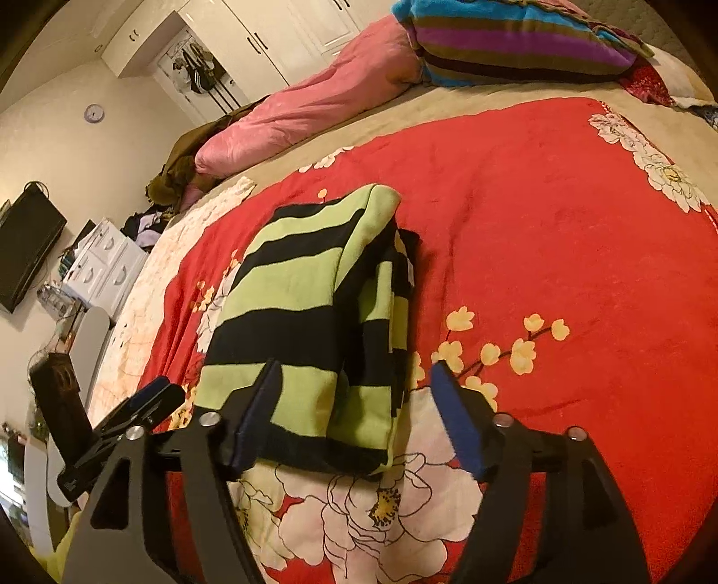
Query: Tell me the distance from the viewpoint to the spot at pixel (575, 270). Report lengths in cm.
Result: 16cm
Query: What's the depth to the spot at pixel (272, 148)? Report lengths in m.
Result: 0.71m
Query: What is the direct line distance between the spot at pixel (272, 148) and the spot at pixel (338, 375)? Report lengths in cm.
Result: 77cm
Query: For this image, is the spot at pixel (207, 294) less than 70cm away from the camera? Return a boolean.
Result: True
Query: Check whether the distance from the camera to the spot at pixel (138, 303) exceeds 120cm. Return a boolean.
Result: False
